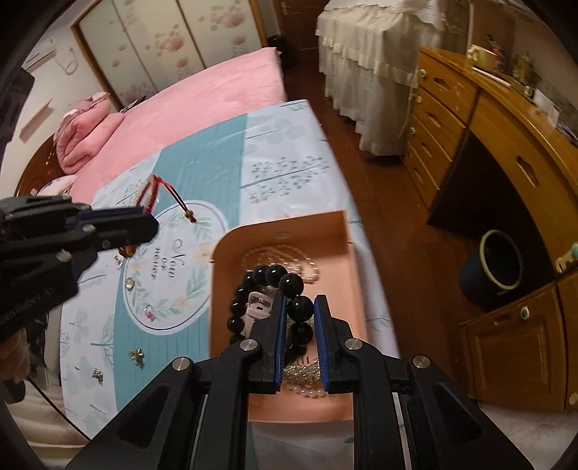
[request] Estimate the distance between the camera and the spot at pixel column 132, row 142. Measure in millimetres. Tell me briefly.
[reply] It's 853 millimetres away.
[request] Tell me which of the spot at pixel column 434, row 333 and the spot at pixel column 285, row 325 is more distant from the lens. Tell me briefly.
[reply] The spot at pixel column 434, row 333, it's more distant.
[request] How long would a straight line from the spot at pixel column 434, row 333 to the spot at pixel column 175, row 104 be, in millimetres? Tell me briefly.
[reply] Just about 1768 millimetres.
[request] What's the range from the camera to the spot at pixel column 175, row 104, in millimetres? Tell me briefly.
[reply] Somewhere near 963 millimetres.
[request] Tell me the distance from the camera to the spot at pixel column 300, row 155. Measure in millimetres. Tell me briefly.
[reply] About 317 millimetres.
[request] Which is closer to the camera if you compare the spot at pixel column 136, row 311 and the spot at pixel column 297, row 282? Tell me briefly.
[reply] the spot at pixel column 297, row 282
